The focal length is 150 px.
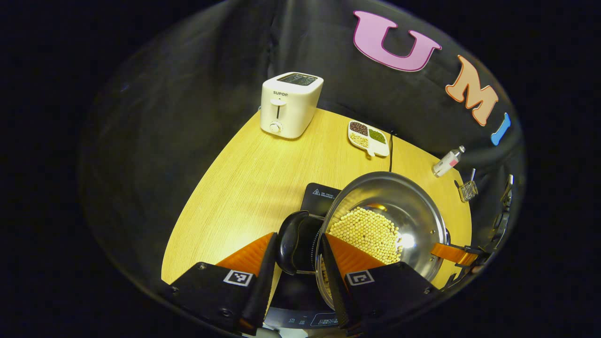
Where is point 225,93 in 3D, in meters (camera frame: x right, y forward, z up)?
(-0.245, 0.384, 0.290)

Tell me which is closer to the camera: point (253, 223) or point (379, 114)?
point (253, 223)

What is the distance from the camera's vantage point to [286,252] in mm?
120

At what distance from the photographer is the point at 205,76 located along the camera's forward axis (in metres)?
0.28

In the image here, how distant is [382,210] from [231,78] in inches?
23.03

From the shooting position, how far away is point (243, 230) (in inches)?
9.24

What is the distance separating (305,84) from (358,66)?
0.29 meters

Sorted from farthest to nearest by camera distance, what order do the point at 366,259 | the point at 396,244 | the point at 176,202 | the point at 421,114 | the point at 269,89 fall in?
1. the point at 421,114
2. the point at 176,202
3. the point at 269,89
4. the point at 396,244
5. the point at 366,259

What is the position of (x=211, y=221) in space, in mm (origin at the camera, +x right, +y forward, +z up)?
(-164, 229, -105)

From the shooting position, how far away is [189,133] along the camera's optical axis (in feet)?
1.09

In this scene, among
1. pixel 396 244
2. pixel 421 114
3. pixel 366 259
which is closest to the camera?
pixel 366 259

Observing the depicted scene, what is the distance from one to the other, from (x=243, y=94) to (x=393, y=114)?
1.990 ft

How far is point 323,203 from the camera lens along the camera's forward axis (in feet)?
0.82

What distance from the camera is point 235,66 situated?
0.34 metres

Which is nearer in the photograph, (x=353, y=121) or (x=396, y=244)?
(x=396, y=244)

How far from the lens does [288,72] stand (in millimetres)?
416

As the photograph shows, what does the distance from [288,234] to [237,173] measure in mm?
225

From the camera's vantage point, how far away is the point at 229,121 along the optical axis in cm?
46.6

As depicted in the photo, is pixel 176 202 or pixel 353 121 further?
pixel 353 121

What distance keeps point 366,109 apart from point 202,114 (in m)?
0.62

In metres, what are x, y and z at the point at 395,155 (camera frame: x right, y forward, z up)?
(0.353, 0.477, 0.069)

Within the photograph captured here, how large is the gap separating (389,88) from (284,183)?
0.55 metres

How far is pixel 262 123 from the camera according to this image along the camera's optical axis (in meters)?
0.39
